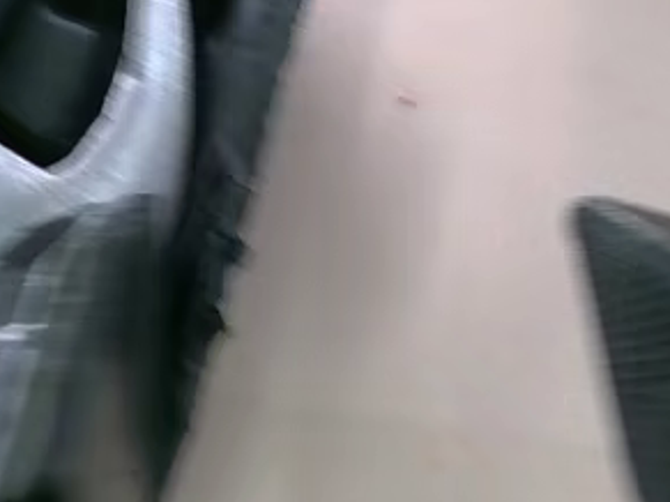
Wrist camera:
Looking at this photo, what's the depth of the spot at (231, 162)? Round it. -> 10 cm.
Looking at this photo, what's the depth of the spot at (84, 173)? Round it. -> 10 cm.
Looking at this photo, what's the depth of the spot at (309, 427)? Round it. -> 12 cm.
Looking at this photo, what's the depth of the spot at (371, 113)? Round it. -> 13 cm.
